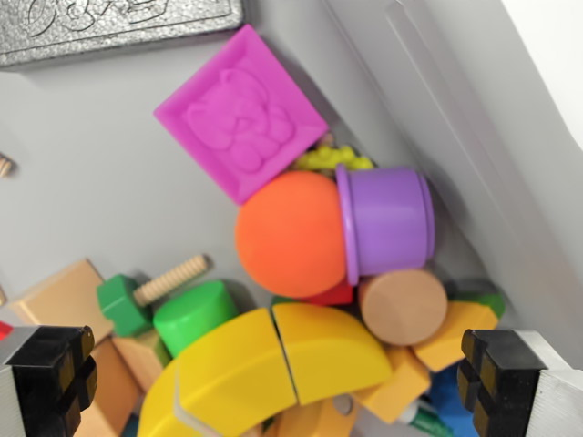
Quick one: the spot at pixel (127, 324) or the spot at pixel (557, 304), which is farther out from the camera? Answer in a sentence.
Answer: Comparing how far the spot at pixel (557, 304) and the spot at pixel (127, 324) are from the camera, the farther is the spot at pixel (127, 324).
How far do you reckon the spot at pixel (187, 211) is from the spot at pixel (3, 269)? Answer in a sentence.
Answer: The Euclidean distance from the spot at pixel (187, 211) to the spot at pixel (3, 269) measures 117 mm.
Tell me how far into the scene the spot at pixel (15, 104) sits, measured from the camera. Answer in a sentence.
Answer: The spot at pixel (15, 104) lies at roughly 247 mm from the camera.
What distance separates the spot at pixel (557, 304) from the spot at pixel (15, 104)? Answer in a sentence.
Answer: The distance from the spot at pixel (557, 304) to the spot at pixel (15, 104) is 280 mm.
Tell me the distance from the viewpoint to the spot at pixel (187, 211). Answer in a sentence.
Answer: From the lens, the spot at pixel (187, 211) is about 265 mm away.
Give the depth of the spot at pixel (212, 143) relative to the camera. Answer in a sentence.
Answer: From the lens, the spot at pixel (212, 143) is about 201 mm away.
